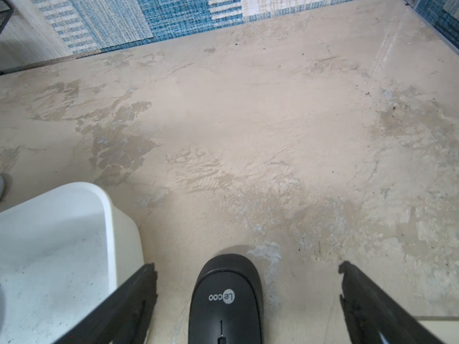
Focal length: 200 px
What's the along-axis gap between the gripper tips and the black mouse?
Measured along the approach axis, the fingertips are short of the black mouse by 1.2 in.
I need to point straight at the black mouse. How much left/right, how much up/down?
To point right at the black mouse, I need to shift 0.7 in to the left and 2.9 in down.
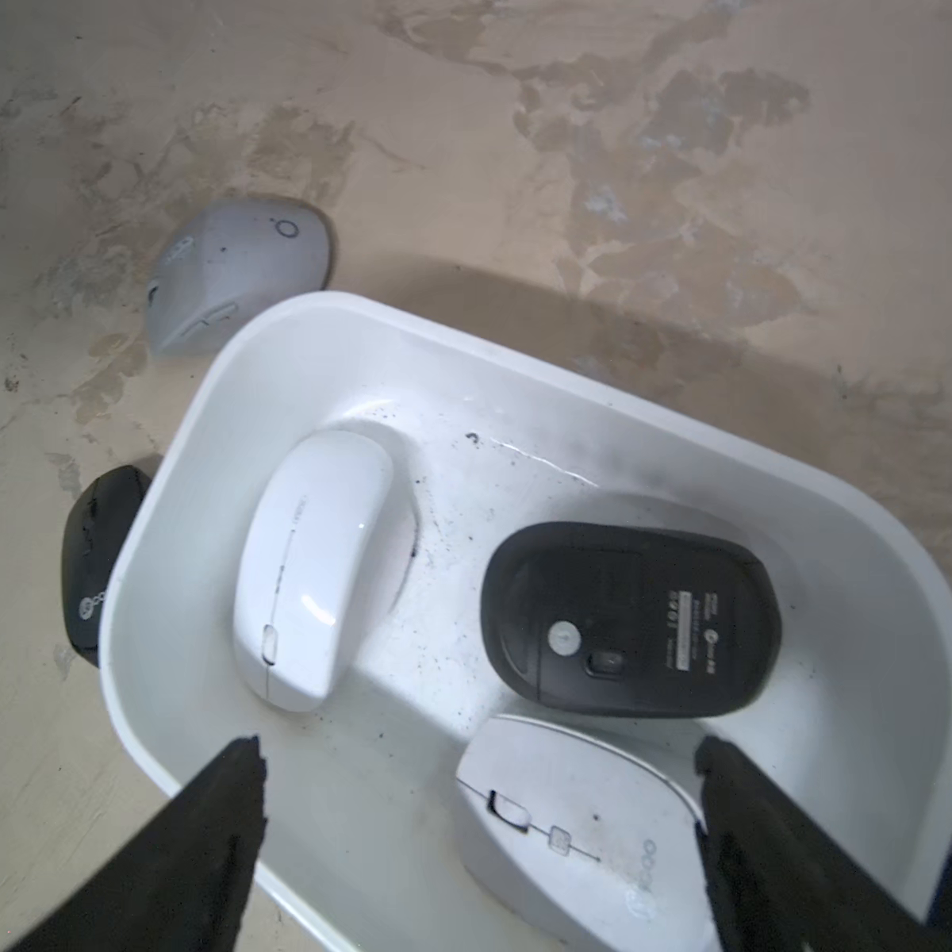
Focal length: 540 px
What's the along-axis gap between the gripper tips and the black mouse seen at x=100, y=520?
Measured along the approach axis, the fingertips are short of the black mouse seen at x=100, y=520 by 6.2 in.
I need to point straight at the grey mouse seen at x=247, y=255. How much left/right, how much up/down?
To point right at the grey mouse seen at x=247, y=255, I need to shift 4.4 in to the left and 2.4 in up.
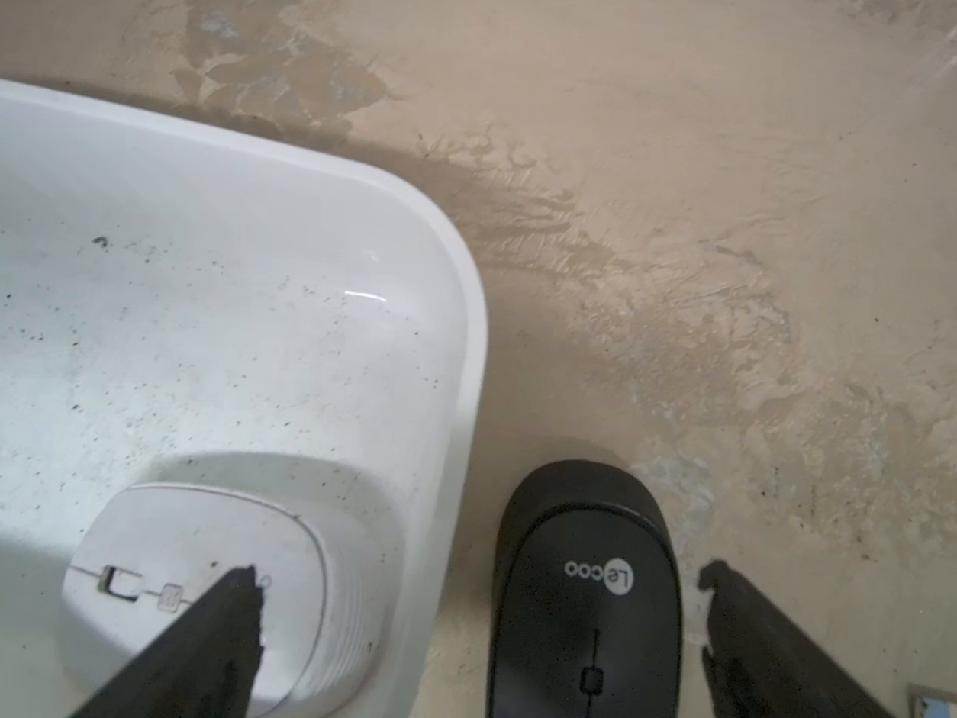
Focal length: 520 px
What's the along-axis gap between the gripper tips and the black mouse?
Measured along the approach axis, the fingertips are short of the black mouse by 1.7 in.
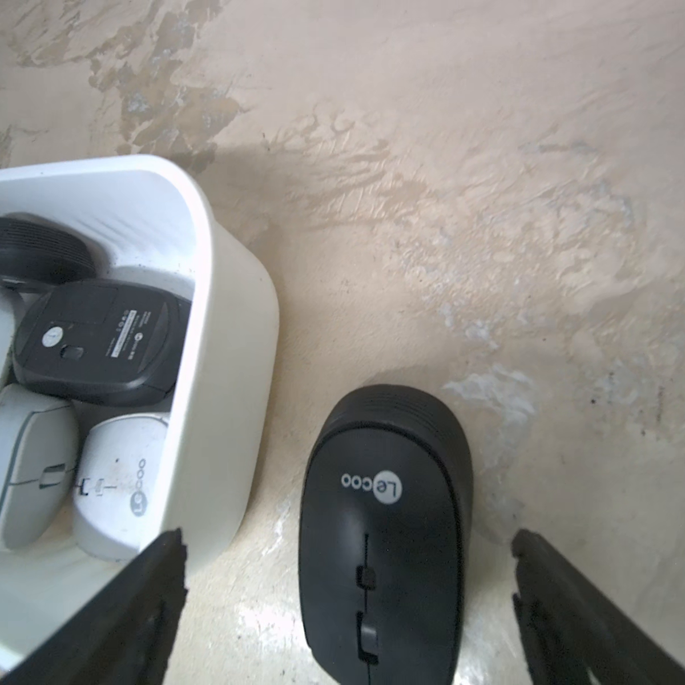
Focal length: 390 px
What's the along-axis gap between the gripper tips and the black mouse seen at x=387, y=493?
Measured along the approach axis, the fingertips are short of the black mouse seen at x=387, y=493 by 1.1 in.
